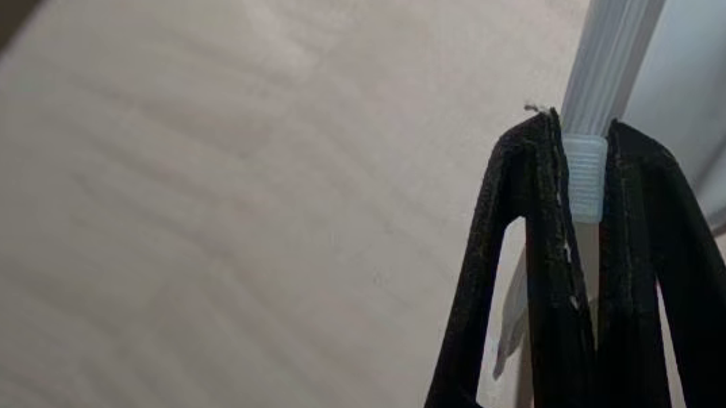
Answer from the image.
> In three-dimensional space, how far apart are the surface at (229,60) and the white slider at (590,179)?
Estimated: 0.141 meters.
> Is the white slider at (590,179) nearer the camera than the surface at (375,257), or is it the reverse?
Closer: the white slider at (590,179)
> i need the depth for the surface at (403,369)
That's 0.204 meters.
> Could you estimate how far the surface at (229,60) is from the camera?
Somewhere near 0.233 meters.
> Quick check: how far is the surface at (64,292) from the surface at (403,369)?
Somewhere around 0.087 meters.
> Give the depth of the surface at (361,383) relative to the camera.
The surface at (361,383) sits about 0.205 meters away.
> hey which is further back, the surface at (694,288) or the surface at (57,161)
Farther: the surface at (57,161)
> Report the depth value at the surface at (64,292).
Roughly 0.229 meters from the viewpoint.
